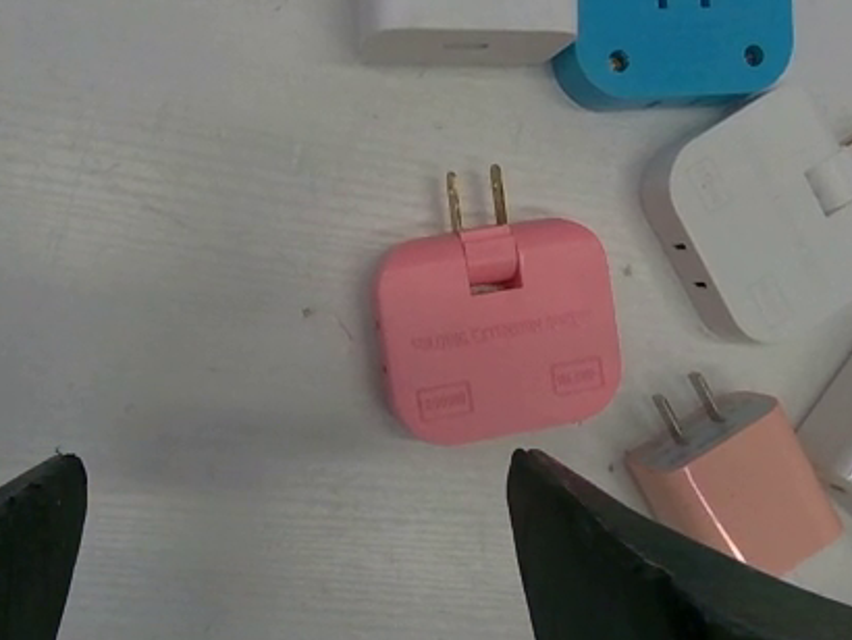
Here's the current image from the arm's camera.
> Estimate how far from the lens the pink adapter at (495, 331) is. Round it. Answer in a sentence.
Measured from the camera, the pink adapter at (495, 331) is 22 cm away.
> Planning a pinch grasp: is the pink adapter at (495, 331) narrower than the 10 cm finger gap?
Yes.
